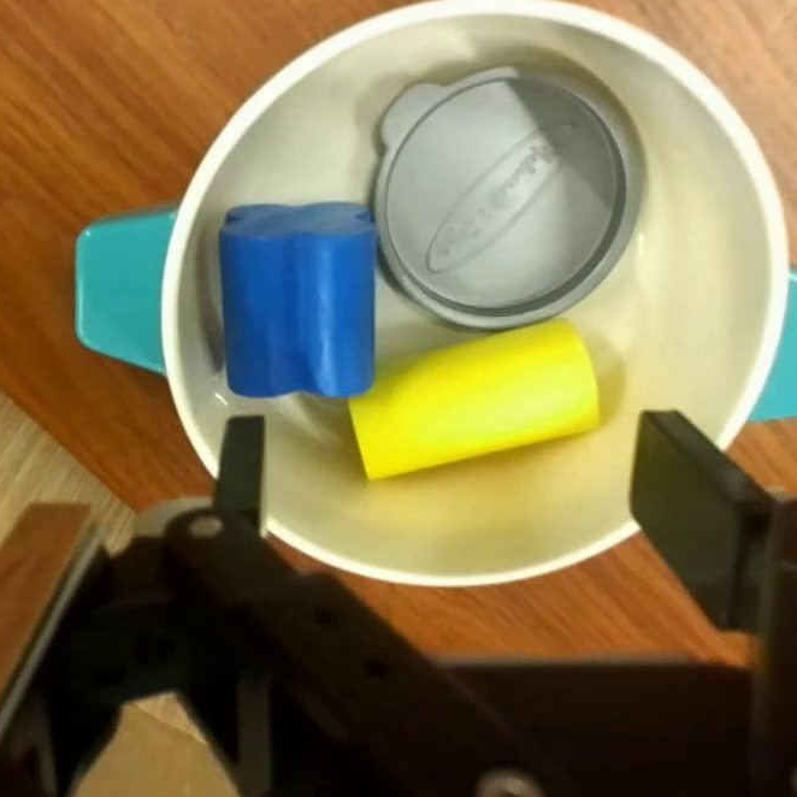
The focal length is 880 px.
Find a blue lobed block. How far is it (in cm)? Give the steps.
Pixel: (297, 301)
Edges: (298, 205), (298, 393)
Size in pixels = 393 - 205 = 188 px
Real size ≈ 4.5 cm
Depth = focal length × real size / size in pixels = 880 × 4.5 / 188 = 21.1 cm
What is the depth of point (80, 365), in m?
0.251
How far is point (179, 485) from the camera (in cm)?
26.6
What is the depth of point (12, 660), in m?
0.093
